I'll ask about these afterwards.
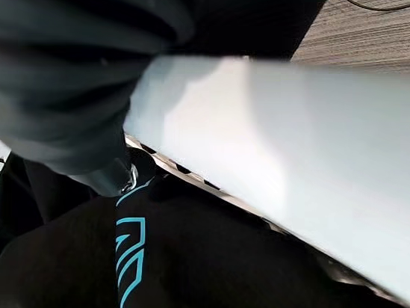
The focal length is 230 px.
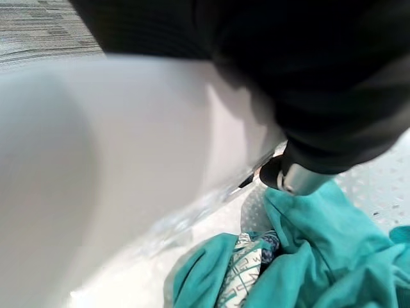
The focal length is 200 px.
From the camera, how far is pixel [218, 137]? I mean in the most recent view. 65 millimetres
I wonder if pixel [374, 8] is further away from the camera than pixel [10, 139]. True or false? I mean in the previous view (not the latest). true
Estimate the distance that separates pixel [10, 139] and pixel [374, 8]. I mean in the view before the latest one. 790 millimetres
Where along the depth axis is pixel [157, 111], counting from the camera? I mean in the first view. 80 millimetres
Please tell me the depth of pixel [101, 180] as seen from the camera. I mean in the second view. 50 millimetres
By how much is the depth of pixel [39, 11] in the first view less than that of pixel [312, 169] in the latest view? 35 millimetres
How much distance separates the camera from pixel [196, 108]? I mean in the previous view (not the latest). 70 millimetres
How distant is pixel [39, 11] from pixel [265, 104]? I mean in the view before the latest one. 50 millimetres
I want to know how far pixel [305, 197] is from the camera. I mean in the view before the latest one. 61 millimetres
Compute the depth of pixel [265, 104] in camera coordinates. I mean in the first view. 60 millimetres
